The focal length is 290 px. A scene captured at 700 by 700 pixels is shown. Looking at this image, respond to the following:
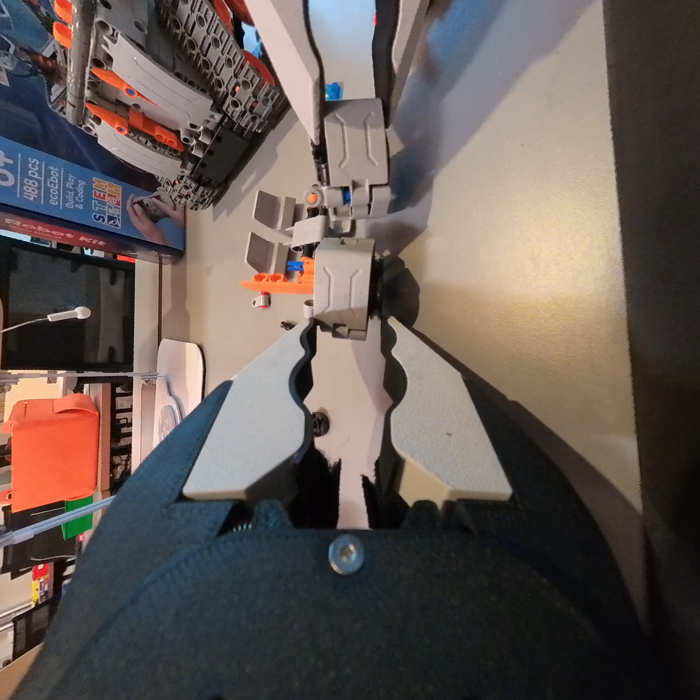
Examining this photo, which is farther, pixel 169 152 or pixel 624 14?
pixel 169 152

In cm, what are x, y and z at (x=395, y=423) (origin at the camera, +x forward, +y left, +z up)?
(7.8, -1.2, -2.0)

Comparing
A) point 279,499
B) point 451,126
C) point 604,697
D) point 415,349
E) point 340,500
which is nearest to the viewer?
point 604,697

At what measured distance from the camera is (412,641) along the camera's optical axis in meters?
0.040

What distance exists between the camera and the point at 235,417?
8.0 centimetres

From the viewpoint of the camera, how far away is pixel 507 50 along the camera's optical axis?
118 millimetres

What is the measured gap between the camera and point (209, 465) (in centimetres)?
6.8

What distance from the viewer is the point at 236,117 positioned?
0.212 metres

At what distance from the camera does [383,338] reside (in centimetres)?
12.6

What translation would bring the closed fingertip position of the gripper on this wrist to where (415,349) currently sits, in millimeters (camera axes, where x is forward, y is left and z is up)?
(-44, -24, -15)

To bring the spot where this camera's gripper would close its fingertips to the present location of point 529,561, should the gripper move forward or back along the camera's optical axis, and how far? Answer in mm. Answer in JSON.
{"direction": "back", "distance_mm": 100}

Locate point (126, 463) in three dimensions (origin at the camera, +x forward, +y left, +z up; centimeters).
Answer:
(163.4, 124.5, -63.0)

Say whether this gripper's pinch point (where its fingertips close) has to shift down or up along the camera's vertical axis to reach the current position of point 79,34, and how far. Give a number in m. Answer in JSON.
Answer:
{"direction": "up", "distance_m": 0.159}

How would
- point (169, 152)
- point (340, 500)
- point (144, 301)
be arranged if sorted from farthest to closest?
point (144, 301)
point (169, 152)
point (340, 500)

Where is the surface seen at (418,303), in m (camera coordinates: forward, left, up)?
(0.143, -0.034, 0.023)

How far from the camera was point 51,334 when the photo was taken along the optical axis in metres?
1.071

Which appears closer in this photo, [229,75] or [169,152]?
[229,75]

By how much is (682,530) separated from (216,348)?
1.055 feet

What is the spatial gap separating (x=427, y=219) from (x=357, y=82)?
10.7cm

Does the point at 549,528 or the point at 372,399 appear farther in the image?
the point at 372,399

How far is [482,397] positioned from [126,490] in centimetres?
9.1

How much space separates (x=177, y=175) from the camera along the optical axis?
0.871 feet

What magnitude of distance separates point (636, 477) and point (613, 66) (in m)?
0.125

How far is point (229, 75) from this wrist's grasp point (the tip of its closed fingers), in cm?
18.7

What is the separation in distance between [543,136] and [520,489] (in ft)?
0.404

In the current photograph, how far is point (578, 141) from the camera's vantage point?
102 mm

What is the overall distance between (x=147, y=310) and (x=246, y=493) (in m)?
0.539
